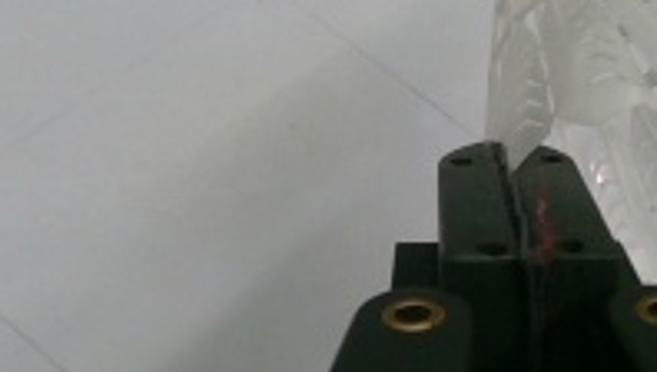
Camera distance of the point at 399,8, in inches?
9.3 inches.
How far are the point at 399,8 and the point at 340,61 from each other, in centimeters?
3.1 centimeters.
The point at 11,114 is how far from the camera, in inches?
8.1 inches.
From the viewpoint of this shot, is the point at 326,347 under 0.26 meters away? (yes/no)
Yes.
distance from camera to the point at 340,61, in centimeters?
22.3 centimeters.
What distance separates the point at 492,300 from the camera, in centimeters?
8.3 centimeters.
